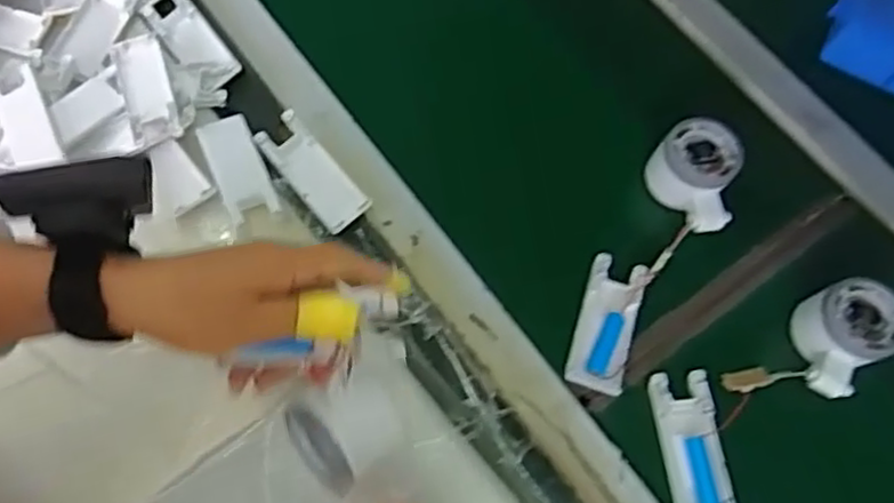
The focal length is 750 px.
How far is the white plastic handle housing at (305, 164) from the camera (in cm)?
60.6
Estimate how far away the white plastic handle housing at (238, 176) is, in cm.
59.1
